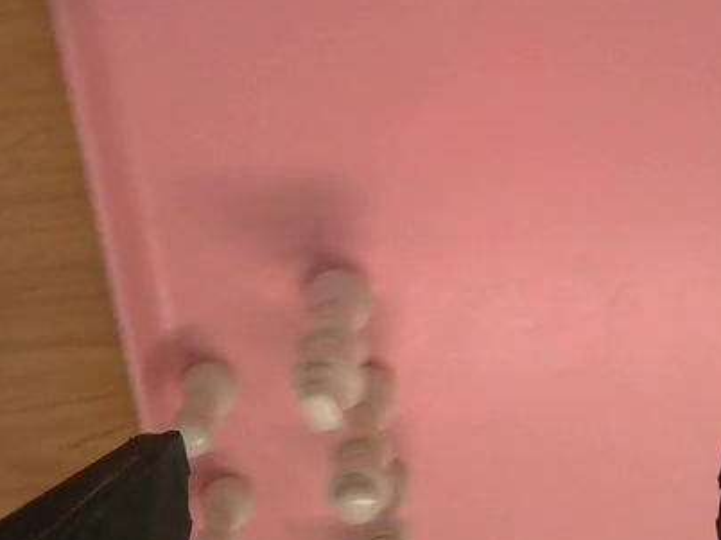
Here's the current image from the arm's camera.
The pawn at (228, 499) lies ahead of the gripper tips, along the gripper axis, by 8.4 centimetres.
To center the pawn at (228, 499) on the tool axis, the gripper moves 6.8 centimetres to the left and 9.3 centimetres down.
